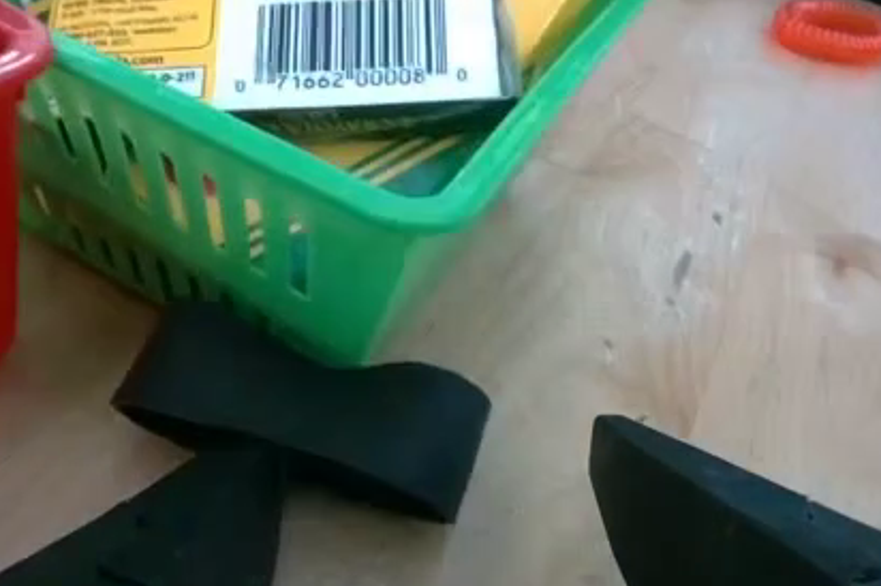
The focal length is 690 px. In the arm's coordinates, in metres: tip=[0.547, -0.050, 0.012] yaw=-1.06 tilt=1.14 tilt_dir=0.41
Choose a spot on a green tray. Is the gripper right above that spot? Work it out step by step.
Green tray: at (351, 214)
Spot straight below the gripper: (439, 437)
Gap right in the picture ≈ -0.022 m
Gap up in the picture ≈ -0.004 m
Picture right, in the arm's axes = (cos(yaw), sin(yaw)) = (cos(-1.06), sin(-1.06)) = (0.489, -0.872)
Picture up, in the arm's axes = (-sin(yaw), cos(yaw)) = (0.872, 0.489)
Move = gap right * picture right + gap up * picture up = -0.022 * (0.489, -0.872) + (-0.004) * (0.872, 0.489) = (-0.014, 0.017) m
Target = tip + move = (0.547, -0.050) + (-0.014, 0.017) = (0.533, -0.033) m
Distance to move = sqrt((-0.014)^2 + 0.017^2) = 0.022 m
Lined up (within 0.02 m)? 0.022 >= 0.02, so no
